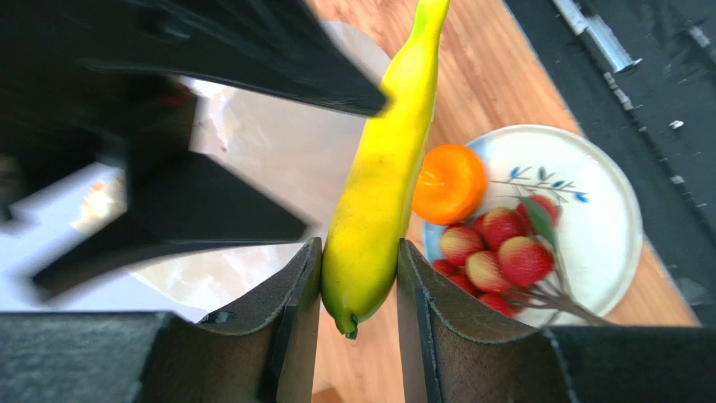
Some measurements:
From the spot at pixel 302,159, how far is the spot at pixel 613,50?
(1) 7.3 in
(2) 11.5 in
2
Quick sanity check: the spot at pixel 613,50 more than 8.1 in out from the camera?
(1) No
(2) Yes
2
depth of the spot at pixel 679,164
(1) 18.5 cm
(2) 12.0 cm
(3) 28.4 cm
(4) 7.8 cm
3
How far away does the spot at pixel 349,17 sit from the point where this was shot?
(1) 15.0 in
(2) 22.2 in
2
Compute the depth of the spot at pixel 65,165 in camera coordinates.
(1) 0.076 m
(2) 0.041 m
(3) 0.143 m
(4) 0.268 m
3
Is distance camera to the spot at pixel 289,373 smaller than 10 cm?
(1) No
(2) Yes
2
